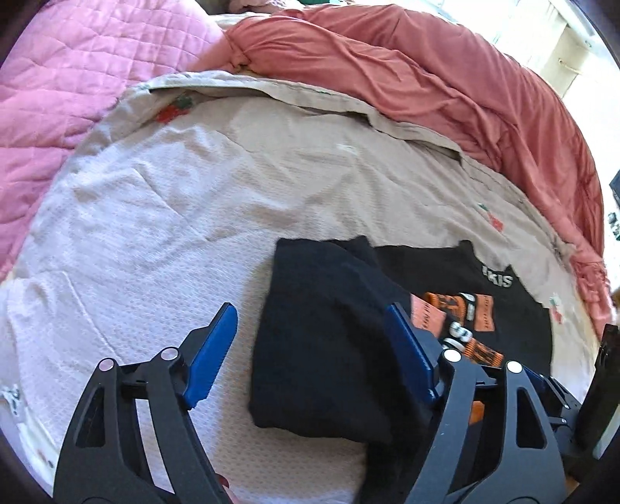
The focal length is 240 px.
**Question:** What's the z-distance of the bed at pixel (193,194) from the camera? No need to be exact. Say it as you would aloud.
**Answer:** Eight inches

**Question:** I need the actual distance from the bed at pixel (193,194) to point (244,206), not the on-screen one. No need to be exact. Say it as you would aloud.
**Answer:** Two inches

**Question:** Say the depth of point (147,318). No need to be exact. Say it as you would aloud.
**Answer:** Six inches

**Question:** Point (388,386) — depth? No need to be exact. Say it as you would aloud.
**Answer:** Five inches

